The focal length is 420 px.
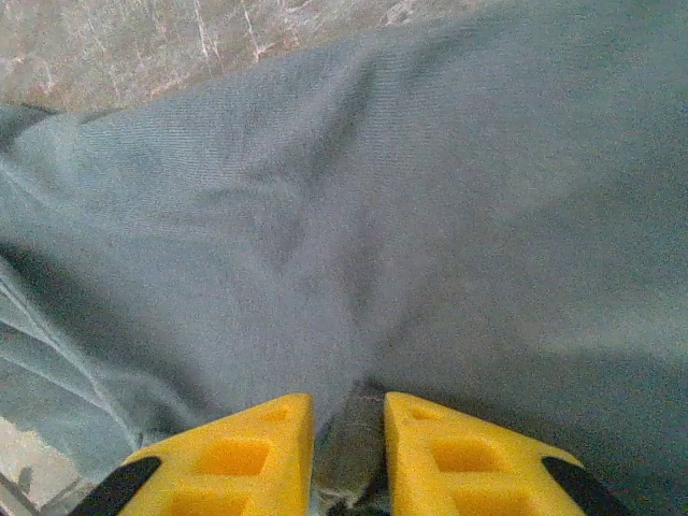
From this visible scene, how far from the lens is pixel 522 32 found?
0.280 ft

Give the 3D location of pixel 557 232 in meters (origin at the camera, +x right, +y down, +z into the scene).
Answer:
(0.044, -0.005, 0.088)

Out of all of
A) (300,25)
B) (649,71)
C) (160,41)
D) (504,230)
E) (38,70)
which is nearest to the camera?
(649,71)

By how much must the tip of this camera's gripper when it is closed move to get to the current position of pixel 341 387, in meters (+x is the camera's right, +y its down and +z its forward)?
(-0.003, 0.005, 0.034)

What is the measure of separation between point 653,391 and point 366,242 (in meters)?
0.07

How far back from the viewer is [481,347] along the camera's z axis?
100 millimetres

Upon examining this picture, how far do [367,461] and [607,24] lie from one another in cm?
10.0

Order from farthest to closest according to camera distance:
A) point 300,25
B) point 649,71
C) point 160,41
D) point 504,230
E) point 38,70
point 38,70 > point 160,41 > point 300,25 > point 504,230 > point 649,71

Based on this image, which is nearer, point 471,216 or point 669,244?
point 669,244

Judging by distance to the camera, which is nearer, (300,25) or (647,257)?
(647,257)

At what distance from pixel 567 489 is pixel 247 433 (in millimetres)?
49

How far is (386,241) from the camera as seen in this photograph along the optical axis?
4.41 inches

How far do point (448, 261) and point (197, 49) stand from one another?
0.11m

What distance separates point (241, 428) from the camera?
73mm

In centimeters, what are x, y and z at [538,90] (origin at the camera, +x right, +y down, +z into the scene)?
(4.0, -3.4, 8.8)

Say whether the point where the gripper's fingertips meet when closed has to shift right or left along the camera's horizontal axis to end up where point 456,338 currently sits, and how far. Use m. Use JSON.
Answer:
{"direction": "right", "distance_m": 0.026}

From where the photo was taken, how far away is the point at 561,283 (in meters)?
0.09

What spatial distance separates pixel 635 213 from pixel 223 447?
87 millimetres

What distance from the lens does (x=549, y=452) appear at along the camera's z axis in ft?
0.21

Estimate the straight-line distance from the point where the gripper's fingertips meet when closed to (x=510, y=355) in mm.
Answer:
39

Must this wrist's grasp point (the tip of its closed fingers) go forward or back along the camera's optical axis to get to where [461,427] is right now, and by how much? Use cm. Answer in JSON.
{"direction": "back", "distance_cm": 2.0}

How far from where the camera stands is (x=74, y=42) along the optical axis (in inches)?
7.33

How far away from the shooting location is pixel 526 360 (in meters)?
0.10

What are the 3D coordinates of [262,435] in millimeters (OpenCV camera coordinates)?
(-15, 31, 71)

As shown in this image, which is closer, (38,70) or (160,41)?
(160,41)

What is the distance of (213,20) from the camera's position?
0.14 metres

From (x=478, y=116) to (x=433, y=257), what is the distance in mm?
35
